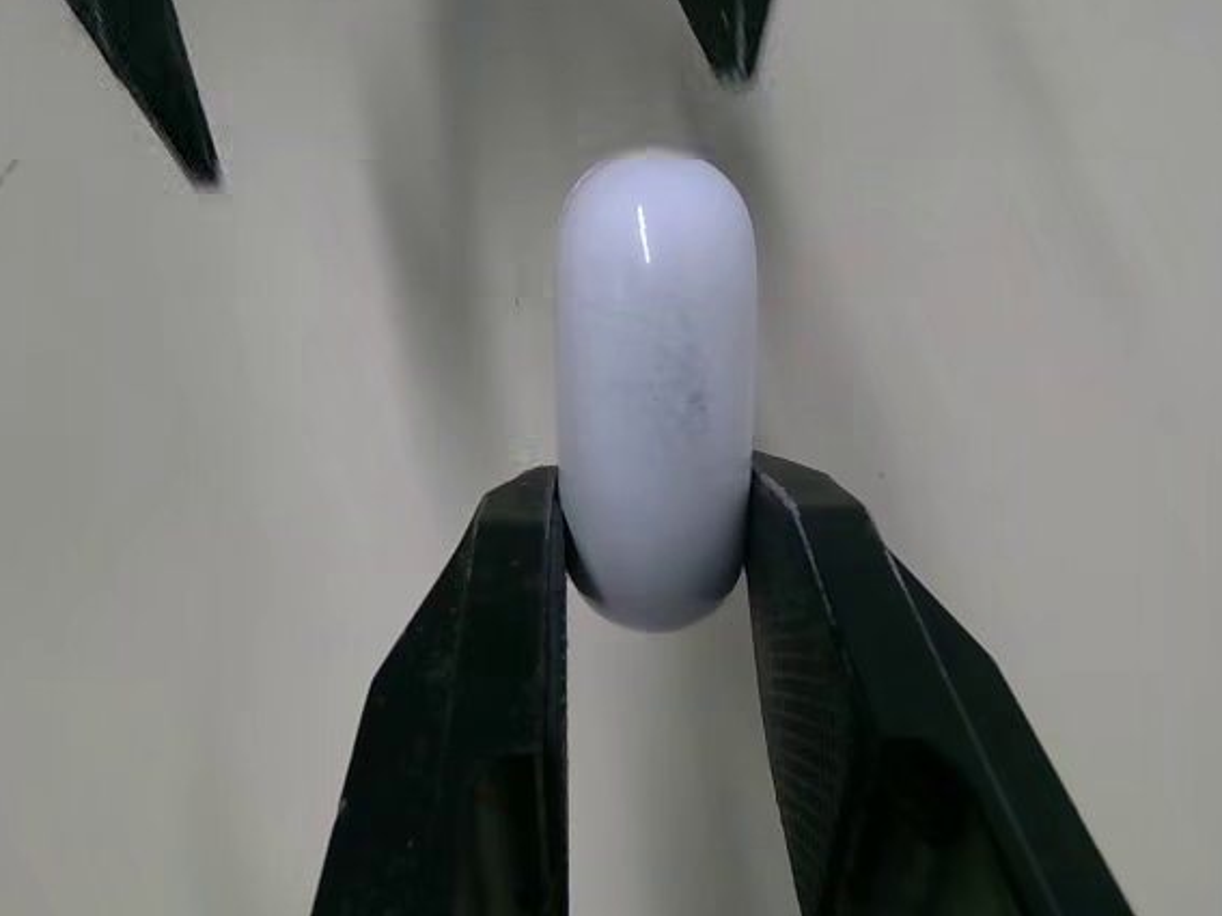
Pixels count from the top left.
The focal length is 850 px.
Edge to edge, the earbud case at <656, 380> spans two centimetres.
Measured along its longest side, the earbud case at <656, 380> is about five centimetres.
